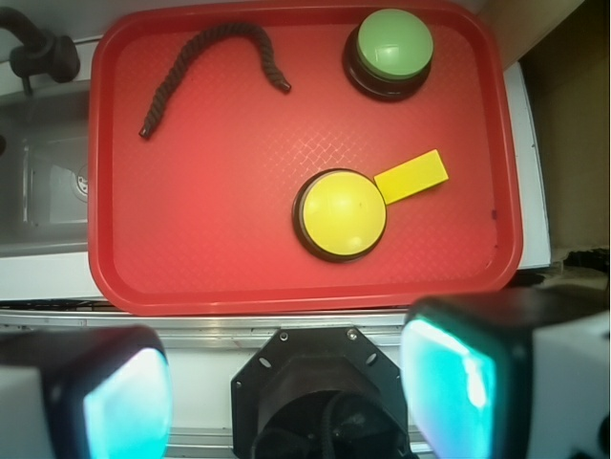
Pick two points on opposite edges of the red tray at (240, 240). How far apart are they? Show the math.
Actual size: about 42.0 cm
Edges: (89, 165), (512, 145)
Size in pixels = sqrt((512 - 89)^2 + (165 - 145)^2) = 423 px
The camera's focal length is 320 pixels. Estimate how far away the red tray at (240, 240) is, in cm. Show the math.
Depth = focal length * actual size / size in pixels = 320 * 42.0 / 423 = 31.8 cm
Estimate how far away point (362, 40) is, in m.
0.28
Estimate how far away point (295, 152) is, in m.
0.31
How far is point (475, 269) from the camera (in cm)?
30.3
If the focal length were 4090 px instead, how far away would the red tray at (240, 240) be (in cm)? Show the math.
Depth = focal length * actual size / size in pixels = 4090 * 42.0 / 423 = 406.1 cm
